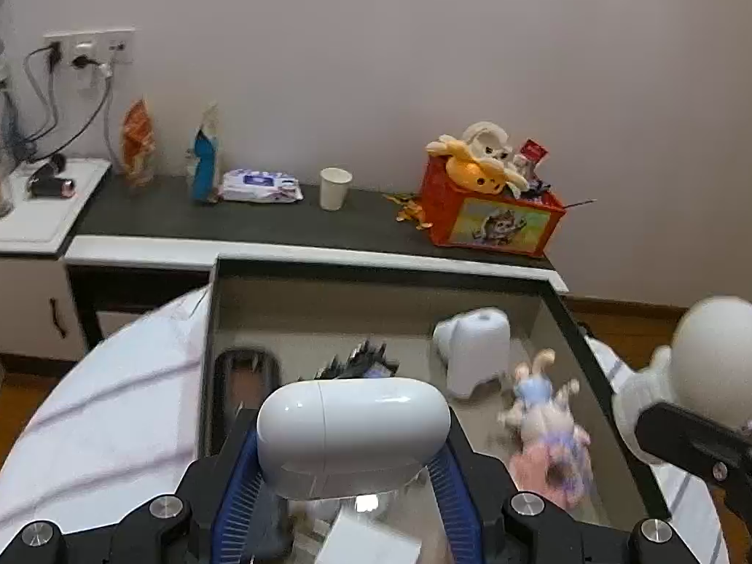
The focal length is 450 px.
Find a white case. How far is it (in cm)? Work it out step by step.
Position in the image: (352, 434)
Endpoints: (258, 443), (447, 432)
Size in pixels = sqrt((447 - 258)^2 + (443 - 432)^2) = 189 px
Actual size ≈ 4.3 cm
Distance from the camera = focal length * actual size / size in pixels = 450 * 4.3 / 189 = 10.2 cm
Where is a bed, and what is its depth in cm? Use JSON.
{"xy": [89, 407], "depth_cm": 25.9}
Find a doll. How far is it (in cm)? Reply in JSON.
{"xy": [546, 418], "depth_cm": 27.7}
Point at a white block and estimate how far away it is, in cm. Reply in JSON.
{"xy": [365, 560], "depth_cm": 20.4}
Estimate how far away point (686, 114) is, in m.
1.073
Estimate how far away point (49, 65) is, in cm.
80.7
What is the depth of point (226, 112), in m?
1.003
